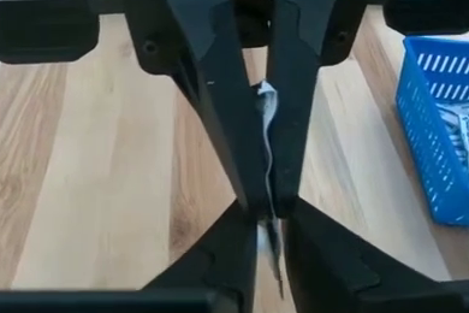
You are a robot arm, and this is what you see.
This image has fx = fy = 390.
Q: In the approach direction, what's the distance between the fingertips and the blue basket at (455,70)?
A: 228 millimeters
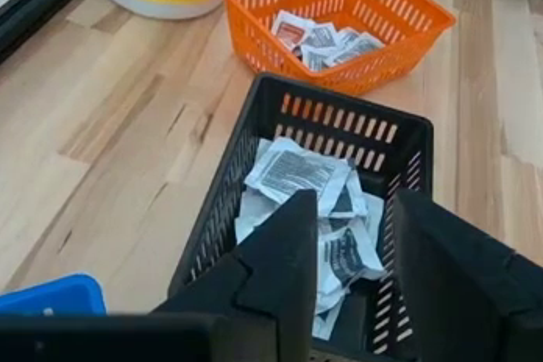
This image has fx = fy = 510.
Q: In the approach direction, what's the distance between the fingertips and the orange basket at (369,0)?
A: 368 millimeters
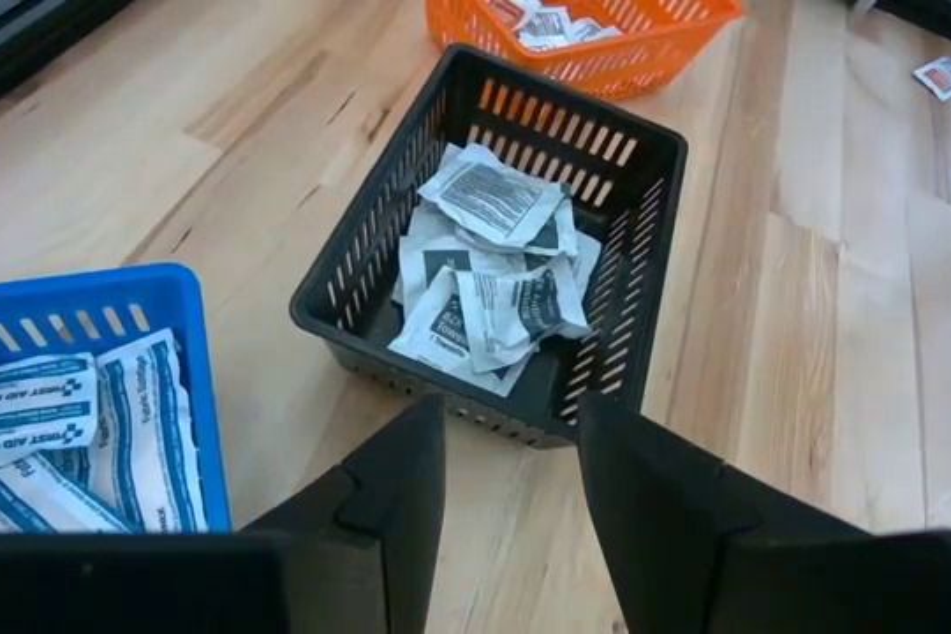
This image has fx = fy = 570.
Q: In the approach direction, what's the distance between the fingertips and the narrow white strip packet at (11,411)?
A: 49 millimeters
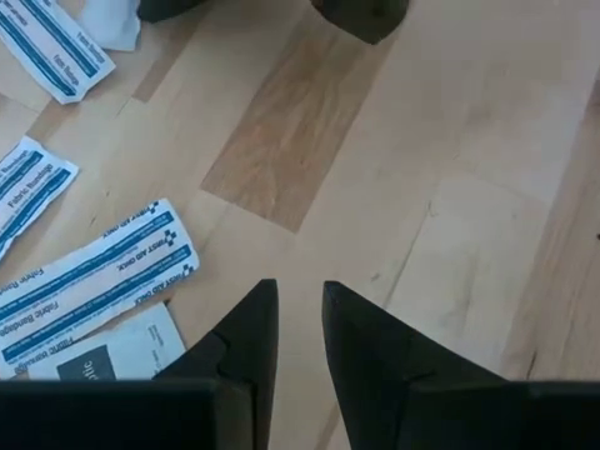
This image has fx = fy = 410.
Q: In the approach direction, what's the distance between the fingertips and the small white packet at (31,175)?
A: 80 millimeters
